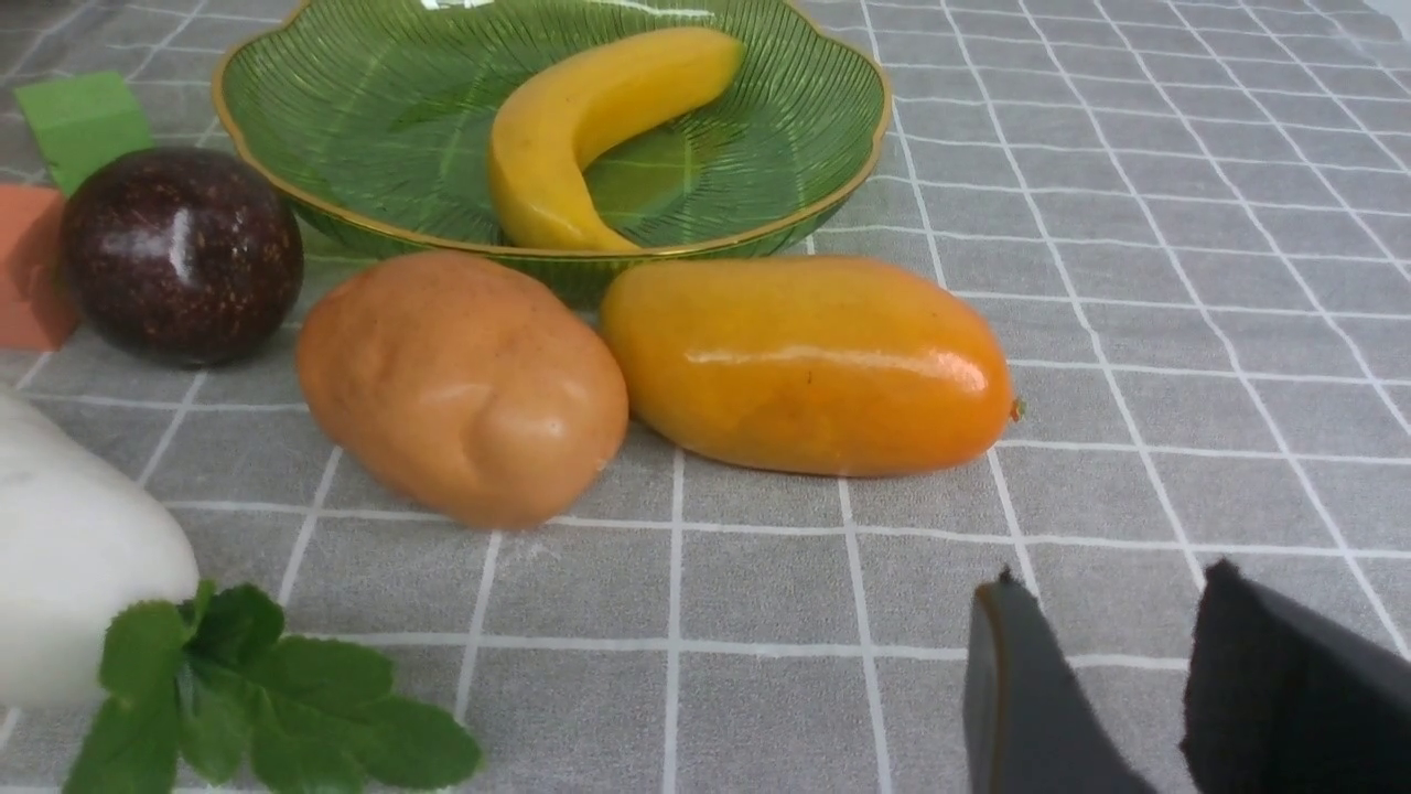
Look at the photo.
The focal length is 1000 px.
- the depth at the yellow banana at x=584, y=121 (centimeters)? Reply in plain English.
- Measured from the camera, the yellow banana at x=584, y=121 is 38.1 cm away.
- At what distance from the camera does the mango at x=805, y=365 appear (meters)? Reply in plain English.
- Seen from the camera, the mango at x=805, y=365 lies at a depth of 0.265 m.
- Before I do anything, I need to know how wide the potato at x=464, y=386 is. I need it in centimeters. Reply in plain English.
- For the potato at x=464, y=386, the width is 8.4 cm.
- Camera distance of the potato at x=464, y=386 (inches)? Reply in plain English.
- The potato at x=464, y=386 has a depth from the camera of 9.3 in.
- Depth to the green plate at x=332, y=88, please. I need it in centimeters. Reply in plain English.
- The green plate at x=332, y=88 lies at roughly 41.3 cm from the camera.
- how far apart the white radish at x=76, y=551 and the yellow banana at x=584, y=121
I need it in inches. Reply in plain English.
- Straight-line distance, the white radish at x=76, y=551 to the yellow banana at x=584, y=121: 9.5 in.
